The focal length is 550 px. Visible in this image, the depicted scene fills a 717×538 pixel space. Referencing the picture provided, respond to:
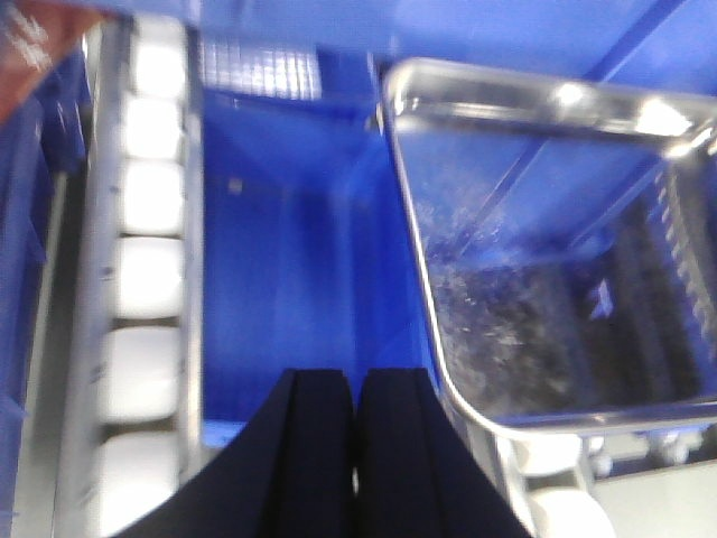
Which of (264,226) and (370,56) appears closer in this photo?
(370,56)

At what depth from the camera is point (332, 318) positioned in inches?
33.40

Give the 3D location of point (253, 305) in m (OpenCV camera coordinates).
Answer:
(-0.136, 0.092, 0.829)

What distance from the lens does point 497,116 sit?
0.33 m

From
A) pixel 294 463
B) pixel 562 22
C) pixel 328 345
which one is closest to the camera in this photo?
pixel 294 463

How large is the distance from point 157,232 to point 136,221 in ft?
0.04

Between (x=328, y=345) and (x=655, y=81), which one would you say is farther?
(x=328, y=345)

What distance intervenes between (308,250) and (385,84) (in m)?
0.61

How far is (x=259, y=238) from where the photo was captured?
2.914 ft

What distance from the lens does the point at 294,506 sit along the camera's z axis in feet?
0.25

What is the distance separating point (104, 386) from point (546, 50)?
0.26 meters

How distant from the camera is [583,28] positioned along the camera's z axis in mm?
284

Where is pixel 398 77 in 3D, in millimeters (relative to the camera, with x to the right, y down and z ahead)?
(28, -87, 291)

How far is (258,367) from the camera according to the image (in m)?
0.79

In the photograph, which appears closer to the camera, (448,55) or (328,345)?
(448,55)

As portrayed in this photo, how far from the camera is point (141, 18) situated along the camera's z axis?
23.1 cm

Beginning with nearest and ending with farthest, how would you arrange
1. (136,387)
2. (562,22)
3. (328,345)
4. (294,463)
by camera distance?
(294,463)
(136,387)
(562,22)
(328,345)

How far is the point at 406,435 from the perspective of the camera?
0.298 ft

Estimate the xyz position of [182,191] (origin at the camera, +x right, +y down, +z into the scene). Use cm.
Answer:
(-7.0, -2.3, 23.8)

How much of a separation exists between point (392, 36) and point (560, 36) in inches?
3.47

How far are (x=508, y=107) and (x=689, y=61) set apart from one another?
12.5 cm

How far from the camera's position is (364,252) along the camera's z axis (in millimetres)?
877

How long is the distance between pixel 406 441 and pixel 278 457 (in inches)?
0.82
